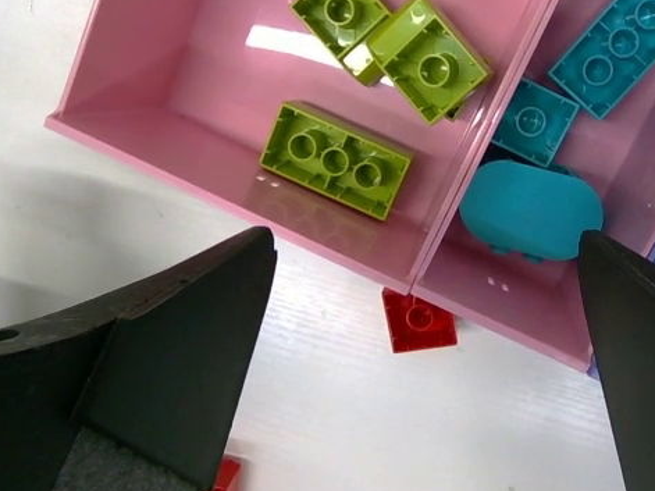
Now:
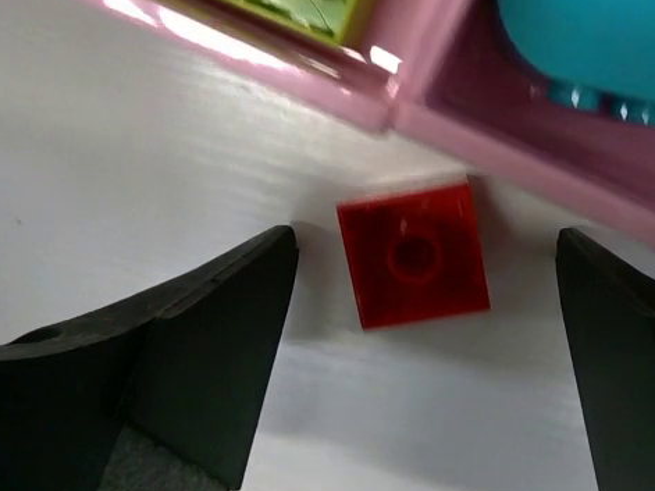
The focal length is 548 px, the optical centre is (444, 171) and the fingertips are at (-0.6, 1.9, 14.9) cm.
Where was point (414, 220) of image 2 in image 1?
[419, 302]
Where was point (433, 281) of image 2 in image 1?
[428, 330]
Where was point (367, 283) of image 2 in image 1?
[396, 329]
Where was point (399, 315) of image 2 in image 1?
[412, 346]
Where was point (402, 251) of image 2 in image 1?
[413, 315]
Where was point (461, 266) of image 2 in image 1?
[442, 323]
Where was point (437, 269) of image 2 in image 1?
[430, 325]
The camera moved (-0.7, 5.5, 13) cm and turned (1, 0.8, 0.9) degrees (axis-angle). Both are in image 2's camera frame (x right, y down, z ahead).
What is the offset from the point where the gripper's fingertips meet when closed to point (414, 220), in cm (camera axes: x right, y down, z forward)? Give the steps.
In image 1: (419, 302)
Lens distortion: small
Without the rotation = (419, 302) rotated by (-1, -0.8, -0.9) degrees = (413, 313)
Parallax in y = 313 - 220 = 93 px
Pixels from centre = 313 - 171 = 142 px
Depth = (focal length · move down - pixels from centre · move ahead) / parallax = (548 · 5.5 - 142 · 13) / 93 = (3014 - 1846) / 93 = 1168 / 93 = 12.6 cm
Right of the camera = (x - centre x) · depth / focal length = (414 - 444) · 12.6 / 548 = -0.7 cm
Down from the camera = (y - centre y) · depth / focal length = (220 - 171) · 12.6 / 548 = 1.1 cm
From the fingertips = (right, down, depth) - fingertips = (-0.7, 1.1, 12.6) - (-0.6, 1.9, 14.9) = (-0.1, -0.8, -2.3) cm
Would closing now pinch that exact spot? no
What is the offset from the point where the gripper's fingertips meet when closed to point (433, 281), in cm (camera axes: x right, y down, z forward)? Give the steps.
In image 1: (428, 330)
Lens distortion: small
Without the rotation = (428, 330) rotated by (-1, -0.8, -0.9) degrees = (423, 341)
Parallax in y = 341 - 281 = 60 px
Pixels from centre = 341 - 171 = 170 px
Depth = (focal length · move down - pixels from centre · move ahead) / parallax = (548 · 5.5 - 170 · 13) / 60 = (3014 - 2210) / 60 = 804 / 60 = 13.4 cm
Right of the camera = (x - centre x) · depth / focal length = (433 - 444) · 13.4 / 548 = -0.3 cm
Down from the camera = (y - centre y) · depth / focal length = (281 - 171) · 13.4 / 548 = 2.7 cm
From the fingertips = (right, down, depth) - fingertips = (-0.3, 2.7, 13.4) - (-0.6, 1.9, 14.9) = (0.3, 0.8, -1.5) cm
Would closing now pinch that exact spot? yes
